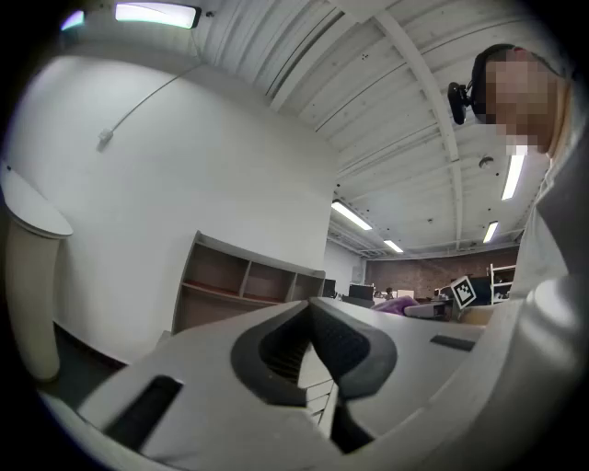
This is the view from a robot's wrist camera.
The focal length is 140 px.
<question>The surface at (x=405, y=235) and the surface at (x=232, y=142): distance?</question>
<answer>about 180.2 inches</answer>
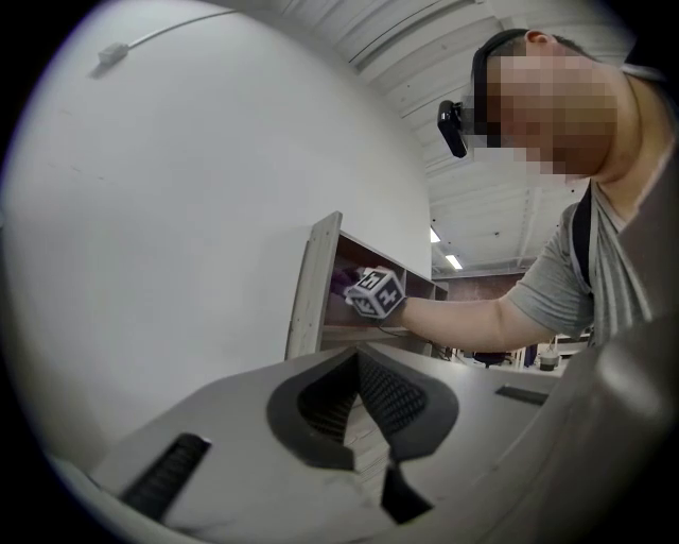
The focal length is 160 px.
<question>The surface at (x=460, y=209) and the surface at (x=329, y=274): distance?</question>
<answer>about 121.2 inches</answer>
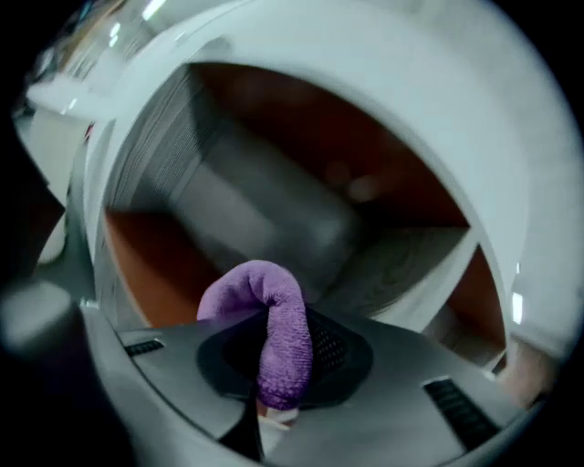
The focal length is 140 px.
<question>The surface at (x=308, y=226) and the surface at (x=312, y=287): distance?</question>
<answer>about 3.5 inches</answer>
